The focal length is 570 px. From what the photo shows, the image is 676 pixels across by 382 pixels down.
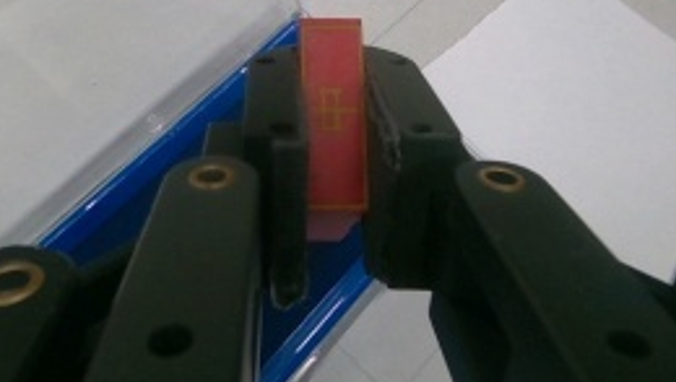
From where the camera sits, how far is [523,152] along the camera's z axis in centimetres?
21.9

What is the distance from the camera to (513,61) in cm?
23.2

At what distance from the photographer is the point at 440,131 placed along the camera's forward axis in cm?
8.7

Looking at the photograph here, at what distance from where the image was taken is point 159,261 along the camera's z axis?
0.063 m

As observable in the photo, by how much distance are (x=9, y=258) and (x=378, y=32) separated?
0.611ft

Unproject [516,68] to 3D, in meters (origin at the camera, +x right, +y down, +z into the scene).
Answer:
(0.071, -0.049, 0.230)

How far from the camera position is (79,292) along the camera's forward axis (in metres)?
0.065

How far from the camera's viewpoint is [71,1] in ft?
0.682

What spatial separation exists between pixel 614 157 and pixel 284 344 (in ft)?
0.475

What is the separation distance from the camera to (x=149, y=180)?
7.08 inches

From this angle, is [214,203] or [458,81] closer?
[214,203]

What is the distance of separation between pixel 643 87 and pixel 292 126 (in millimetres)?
200

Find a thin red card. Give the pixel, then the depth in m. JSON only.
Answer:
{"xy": [334, 131], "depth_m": 0.105}

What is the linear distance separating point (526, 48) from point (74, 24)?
0.594 feet

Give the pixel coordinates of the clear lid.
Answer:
[35, 58]

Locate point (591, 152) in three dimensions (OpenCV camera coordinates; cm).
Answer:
(9.6, -1.5, 22.4)

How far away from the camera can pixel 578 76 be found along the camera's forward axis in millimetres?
234

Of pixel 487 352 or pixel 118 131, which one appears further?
pixel 118 131

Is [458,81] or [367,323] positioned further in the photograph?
[458,81]
